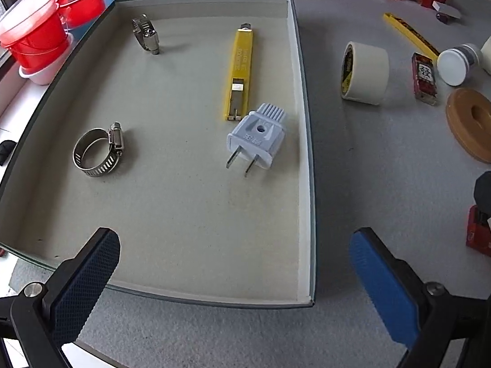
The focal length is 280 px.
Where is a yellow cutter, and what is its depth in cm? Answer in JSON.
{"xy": [239, 71], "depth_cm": 21.9}
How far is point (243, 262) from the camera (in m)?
0.151
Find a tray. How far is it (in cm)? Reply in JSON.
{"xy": [204, 233], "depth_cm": 16.1}
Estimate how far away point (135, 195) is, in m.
0.174
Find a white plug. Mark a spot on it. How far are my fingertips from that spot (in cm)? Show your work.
Where the fingertips would meet: pixel (233, 223), depth ≈ 13.1 cm
White plug: pixel (257, 138), depth ≈ 17.4 cm
Ahead = object depth - fingertip depth = 17.4 - 13.1 = 4.3 cm
Right of the fingertips ≈ 1.5 cm
Down from the fingertips ≈ -4.3 cm
Total distance = sqrt(ahead^2 + right^2 + down^2) = sqrt(4.3^2 + 1.5^2 + (-4.3)^2) = 6.3 cm
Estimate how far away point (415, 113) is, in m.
0.208
